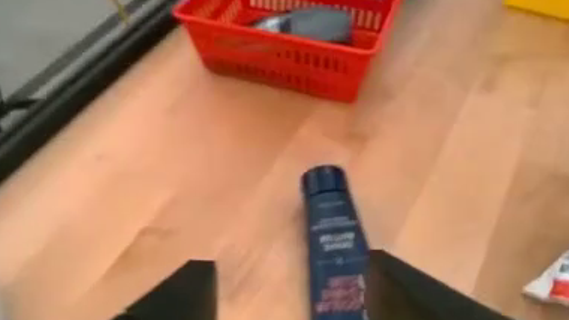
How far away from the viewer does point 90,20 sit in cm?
200.7

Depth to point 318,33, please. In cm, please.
35.8

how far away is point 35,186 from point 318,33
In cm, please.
22.8

